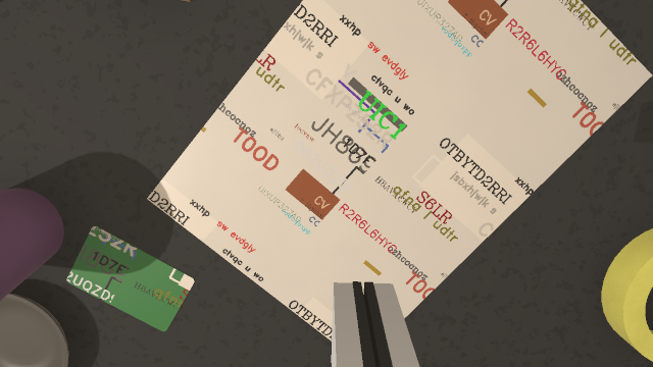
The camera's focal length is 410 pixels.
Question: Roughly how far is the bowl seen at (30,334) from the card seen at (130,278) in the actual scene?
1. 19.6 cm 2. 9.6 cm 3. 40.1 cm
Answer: 2

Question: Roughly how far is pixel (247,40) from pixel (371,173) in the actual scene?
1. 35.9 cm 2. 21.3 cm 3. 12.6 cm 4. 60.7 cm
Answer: 3

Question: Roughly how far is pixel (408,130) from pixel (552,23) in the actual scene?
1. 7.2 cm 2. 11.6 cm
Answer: 2

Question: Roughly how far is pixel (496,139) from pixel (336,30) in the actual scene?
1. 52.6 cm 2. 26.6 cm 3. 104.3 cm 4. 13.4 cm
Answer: 4

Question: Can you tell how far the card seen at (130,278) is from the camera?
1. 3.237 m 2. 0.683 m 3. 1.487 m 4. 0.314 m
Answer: 4

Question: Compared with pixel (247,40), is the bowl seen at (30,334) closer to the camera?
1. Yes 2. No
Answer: 2

